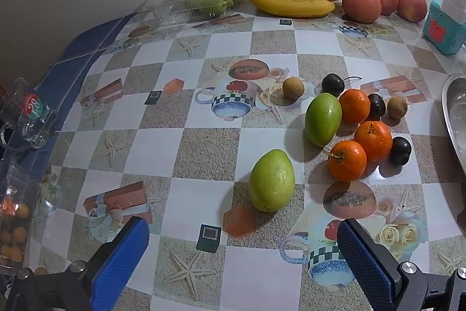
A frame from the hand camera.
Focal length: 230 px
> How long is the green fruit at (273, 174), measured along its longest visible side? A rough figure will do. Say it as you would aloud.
Two inches
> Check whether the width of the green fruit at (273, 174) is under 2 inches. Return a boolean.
True
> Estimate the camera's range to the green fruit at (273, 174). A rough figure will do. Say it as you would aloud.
Seven inches
